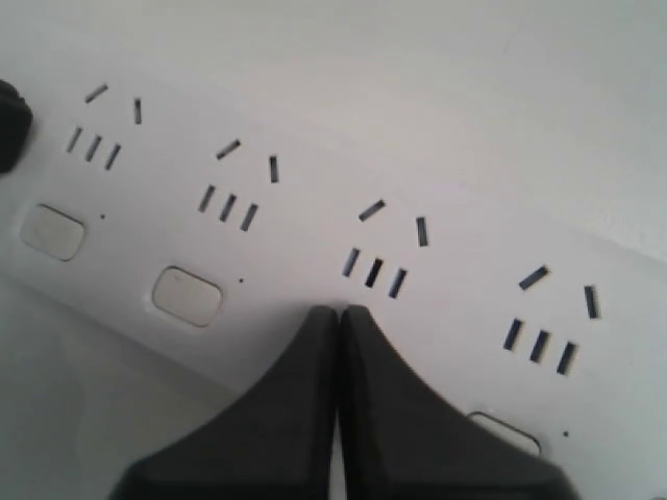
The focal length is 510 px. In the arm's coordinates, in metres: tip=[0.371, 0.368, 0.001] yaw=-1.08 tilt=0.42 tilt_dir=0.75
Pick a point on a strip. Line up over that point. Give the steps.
Strip: at (351, 263)
Where the gripper would land: (340, 368)
Offset right in the picture: about 0.002 m
Offset up in the picture: about 0.025 m
Picture right, in the arm's axes = (cos(yaw), sin(yaw)) = (cos(-1.08), sin(-1.08)) = (0.471, -0.882)
Picture up, in the arm's axes = (-sin(yaw), cos(yaw)) = (0.882, 0.471)
Move = offset right * picture right + offset up * picture up = 0.002 * (0.471, -0.882) + 0.025 * (0.882, 0.471) = (0.023, 0.010) m
Target = tip + move = (0.371, 0.368) + (0.023, 0.010) = (0.394, 0.378) m
Length of the move = sqrt(0.023^2 + 0.010^2) = 0.025 m
Already lined up (within 0.02 m)? 0.025 >= 0.02, so no
